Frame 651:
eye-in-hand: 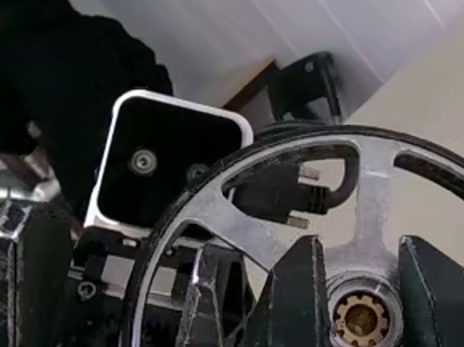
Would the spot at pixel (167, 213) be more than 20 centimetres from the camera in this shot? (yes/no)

no

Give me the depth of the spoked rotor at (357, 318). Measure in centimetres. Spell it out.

nine centimetres

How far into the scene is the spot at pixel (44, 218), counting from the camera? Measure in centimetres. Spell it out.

fifteen centimetres

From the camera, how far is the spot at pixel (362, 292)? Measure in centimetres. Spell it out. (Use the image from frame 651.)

nine centimetres

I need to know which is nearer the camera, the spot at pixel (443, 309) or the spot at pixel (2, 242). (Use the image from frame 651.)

the spot at pixel (443, 309)

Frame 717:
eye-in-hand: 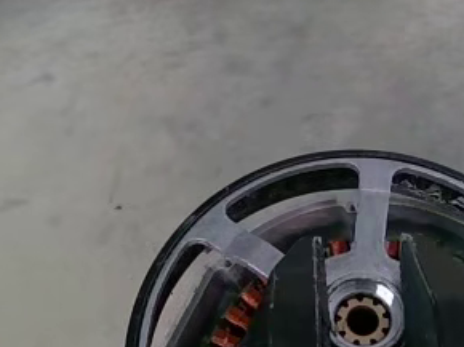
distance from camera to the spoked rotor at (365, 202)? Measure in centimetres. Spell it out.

eleven centimetres

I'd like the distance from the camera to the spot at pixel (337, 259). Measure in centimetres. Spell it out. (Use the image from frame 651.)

nine centimetres

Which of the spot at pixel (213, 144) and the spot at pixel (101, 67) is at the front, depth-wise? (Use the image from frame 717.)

the spot at pixel (213, 144)

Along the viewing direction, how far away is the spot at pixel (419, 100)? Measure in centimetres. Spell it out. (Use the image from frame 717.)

twenty centimetres

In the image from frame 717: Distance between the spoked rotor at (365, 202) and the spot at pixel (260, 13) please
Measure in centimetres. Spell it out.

sixteen centimetres

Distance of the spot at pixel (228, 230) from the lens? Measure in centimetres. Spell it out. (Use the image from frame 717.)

eleven centimetres

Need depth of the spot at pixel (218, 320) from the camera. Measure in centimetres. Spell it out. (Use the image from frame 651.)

fifteen centimetres

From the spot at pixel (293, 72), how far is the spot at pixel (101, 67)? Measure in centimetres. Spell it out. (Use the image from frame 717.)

eight centimetres

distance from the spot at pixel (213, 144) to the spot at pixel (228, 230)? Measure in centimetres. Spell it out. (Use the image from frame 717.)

eleven centimetres

